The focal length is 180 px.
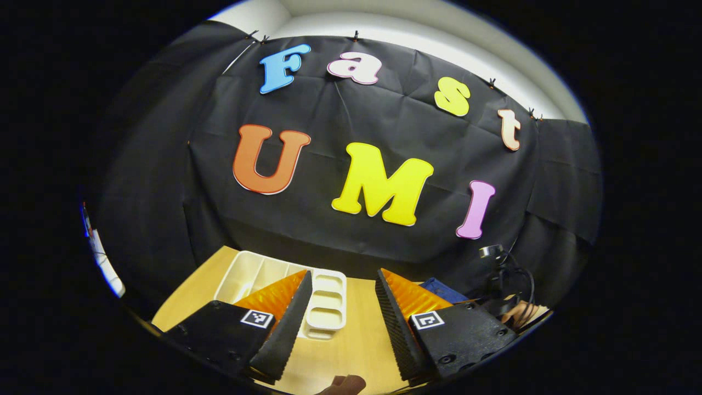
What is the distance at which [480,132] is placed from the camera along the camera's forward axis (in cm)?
58.1

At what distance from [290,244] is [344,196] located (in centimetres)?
30.7

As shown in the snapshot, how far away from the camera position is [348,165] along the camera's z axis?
61.8 centimetres

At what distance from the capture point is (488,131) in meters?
0.573

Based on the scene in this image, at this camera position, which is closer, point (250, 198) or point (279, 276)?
point (279, 276)

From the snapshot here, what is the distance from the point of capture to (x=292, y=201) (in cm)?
62.6

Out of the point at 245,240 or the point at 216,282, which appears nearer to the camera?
the point at 216,282

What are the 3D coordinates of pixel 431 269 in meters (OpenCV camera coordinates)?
(0.391, 0.373, 0.728)

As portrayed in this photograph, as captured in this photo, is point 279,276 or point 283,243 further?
point 283,243

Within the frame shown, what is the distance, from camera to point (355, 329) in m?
0.420

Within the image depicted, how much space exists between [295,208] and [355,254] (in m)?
0.314

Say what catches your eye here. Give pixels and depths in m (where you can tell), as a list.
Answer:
- bookshelf (326, 299): 0.411 m
- table (356, 340)
- schoolbag (441, 289)

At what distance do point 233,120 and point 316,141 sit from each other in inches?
15.63

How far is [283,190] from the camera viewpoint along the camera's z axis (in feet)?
2.025

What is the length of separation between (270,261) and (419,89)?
90.2 cm

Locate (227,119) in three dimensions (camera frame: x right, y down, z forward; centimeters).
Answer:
(-52.9, -39.7, 53.9)

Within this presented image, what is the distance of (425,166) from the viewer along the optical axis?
615mm

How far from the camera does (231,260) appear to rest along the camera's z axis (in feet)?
1.964
